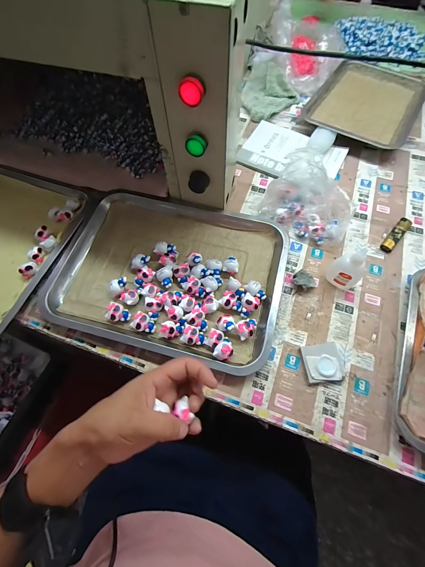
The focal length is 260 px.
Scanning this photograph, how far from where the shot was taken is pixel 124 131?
51.9 cm

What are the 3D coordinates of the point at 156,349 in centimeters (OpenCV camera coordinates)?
(-7.7, 9.1, 36.3)

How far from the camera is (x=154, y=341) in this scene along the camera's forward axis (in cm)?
37.8

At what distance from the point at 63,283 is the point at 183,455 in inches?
12.79

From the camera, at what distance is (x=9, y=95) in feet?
2.135

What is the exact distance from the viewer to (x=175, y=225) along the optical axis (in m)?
0.465

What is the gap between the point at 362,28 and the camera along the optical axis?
67.4cm

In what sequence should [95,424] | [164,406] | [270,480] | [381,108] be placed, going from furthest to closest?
[381,108]
[270,480]
[164,406]
[95,424]

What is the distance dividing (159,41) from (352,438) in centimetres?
50.2

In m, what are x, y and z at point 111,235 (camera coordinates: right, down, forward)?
(-0.177, -0.083, 0.458)

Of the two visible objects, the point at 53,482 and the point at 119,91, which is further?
the point at 119,91

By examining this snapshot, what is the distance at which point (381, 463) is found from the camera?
31.9 centimetres

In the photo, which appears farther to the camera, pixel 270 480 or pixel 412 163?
pixel 412 163

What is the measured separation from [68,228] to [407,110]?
740 mm

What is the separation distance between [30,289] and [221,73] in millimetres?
394

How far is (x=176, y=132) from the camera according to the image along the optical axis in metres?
0.354

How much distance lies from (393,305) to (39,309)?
542 millimetres

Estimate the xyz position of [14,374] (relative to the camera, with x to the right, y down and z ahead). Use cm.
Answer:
(-43.8, 20.1, 58.2)

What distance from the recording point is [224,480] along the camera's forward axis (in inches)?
15.28

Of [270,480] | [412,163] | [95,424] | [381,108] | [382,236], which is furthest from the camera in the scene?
[381,108]

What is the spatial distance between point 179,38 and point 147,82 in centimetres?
6.4

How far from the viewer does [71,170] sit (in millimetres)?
536

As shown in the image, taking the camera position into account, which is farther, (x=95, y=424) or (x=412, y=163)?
(x=412, y=163)
